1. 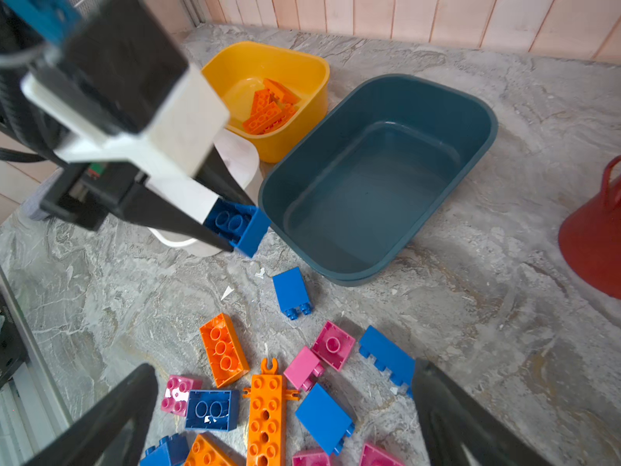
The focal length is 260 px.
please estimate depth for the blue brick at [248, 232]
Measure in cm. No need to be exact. 18 cm.
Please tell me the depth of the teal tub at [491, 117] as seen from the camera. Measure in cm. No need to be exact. Roughly 28 cm.
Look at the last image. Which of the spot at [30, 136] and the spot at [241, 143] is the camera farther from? The spot at [241, 143] sits farther back.
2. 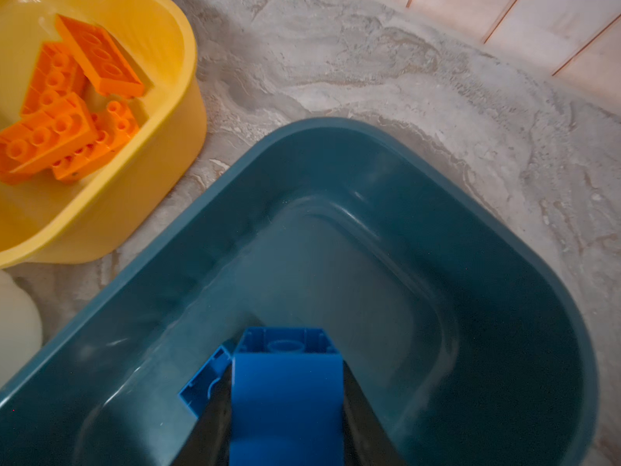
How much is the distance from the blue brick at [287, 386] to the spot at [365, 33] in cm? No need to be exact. Roughly 25 cm in a straight line.
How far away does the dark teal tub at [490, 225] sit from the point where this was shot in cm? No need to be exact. It's about 12 cm away.
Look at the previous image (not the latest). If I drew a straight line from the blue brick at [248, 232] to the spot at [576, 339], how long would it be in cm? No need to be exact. My estimate is 29 cm.
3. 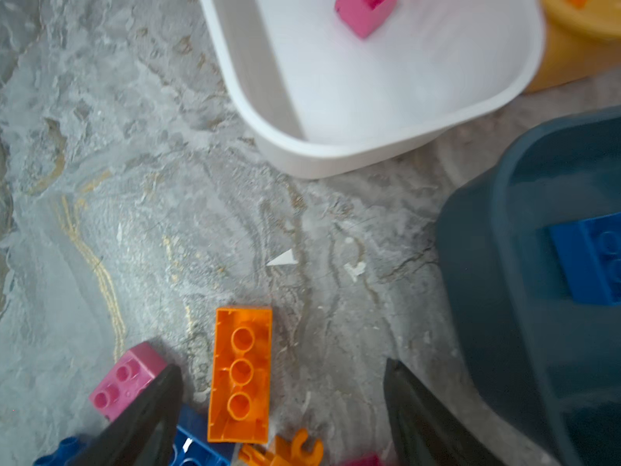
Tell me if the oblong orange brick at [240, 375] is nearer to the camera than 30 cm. Yes.
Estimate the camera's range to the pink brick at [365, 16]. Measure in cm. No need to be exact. Looks like 18 cm.
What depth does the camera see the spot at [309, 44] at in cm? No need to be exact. Around 20 cm.
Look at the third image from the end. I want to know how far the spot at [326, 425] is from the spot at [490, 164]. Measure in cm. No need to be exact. Looks like 32 cm.
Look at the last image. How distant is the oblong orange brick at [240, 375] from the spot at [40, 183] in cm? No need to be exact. I'd say 18 cm.
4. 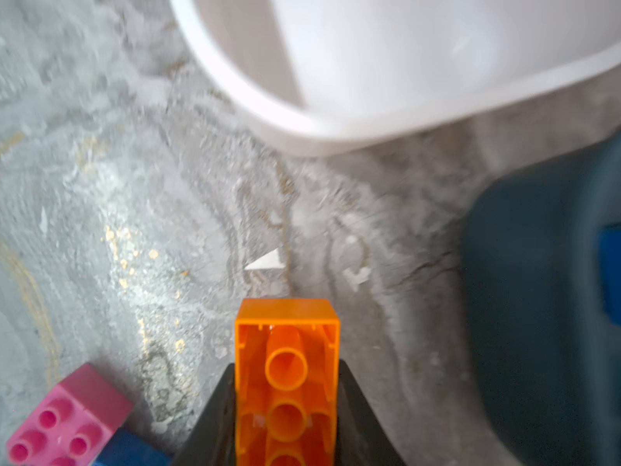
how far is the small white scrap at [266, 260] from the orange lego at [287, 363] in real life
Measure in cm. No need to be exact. Best guess: 6 cm.
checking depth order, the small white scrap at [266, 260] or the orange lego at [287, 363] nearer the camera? The orange lego is closest.
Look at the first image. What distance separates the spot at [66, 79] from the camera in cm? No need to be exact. I'd say 6 cm.
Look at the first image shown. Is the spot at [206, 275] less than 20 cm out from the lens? No.
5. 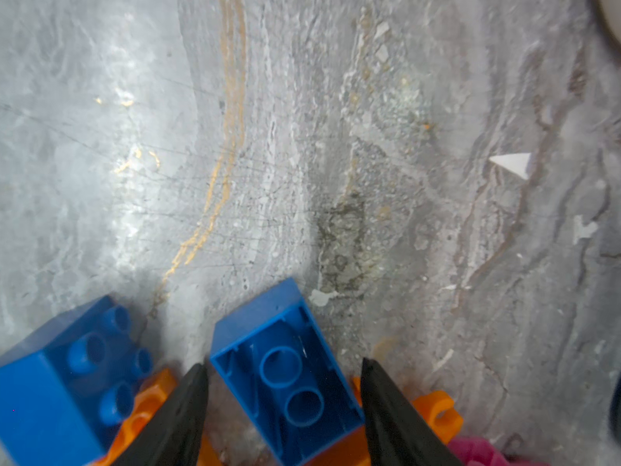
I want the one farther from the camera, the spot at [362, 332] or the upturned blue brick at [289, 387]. The spot at [362, 332], by depth.
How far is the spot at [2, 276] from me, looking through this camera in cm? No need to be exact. About 7 cm from the camera.
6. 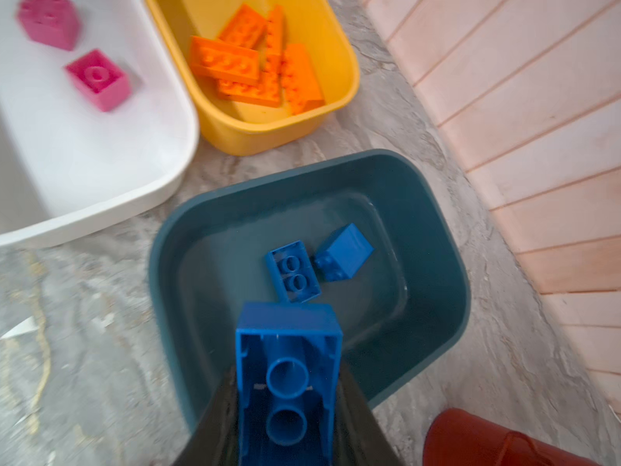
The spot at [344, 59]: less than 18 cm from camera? No.
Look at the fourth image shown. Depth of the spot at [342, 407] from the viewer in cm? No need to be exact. I'd estimate 8 cm.
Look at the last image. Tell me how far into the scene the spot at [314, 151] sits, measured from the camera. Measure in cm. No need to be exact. Its depth is about 29 cm.
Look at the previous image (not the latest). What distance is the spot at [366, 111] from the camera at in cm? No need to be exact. About 10 cm from the camera.
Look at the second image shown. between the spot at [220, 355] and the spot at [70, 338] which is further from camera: Farther: the spot at [220, 355]
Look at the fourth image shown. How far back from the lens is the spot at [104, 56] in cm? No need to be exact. Estimated at 12 cm.
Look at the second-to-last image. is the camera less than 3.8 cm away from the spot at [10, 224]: No.
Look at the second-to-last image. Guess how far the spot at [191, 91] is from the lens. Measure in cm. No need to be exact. I'd estimate 8 cm.
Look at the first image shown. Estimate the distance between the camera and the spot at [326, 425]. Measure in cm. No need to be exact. Somewhere near 22 cm.
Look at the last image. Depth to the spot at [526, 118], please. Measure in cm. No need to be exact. 35 cm, roughly.
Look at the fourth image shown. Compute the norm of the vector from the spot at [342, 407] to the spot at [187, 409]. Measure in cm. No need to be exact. That's roughly 9 cm.
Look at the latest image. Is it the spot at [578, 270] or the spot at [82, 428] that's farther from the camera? The spot at [578, 270], it's more distant.
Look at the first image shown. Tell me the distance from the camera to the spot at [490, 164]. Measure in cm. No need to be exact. It's roughly 33 cm from the lens.
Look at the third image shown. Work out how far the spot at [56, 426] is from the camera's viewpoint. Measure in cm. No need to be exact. Roughly 14 cm.
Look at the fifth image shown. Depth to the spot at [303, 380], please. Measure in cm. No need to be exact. I'd estimate 9 cm.
